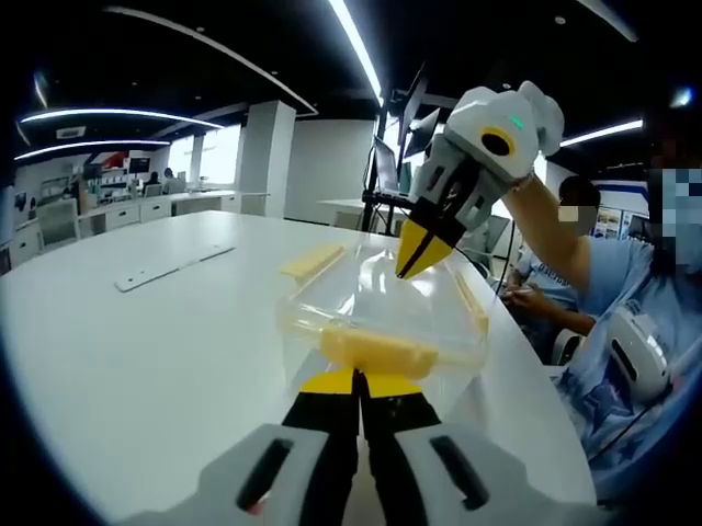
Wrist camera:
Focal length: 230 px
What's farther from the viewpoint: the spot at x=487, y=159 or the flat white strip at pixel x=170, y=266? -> flat white strip at pixel x=170, y=266
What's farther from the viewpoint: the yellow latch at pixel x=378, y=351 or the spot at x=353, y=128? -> spot at x=353, y=128
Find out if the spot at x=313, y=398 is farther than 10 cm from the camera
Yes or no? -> no
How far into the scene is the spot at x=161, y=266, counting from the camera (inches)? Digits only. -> 12.4
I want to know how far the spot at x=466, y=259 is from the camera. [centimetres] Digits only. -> 66.4
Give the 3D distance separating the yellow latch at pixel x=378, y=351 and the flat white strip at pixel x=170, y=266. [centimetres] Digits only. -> 41.7
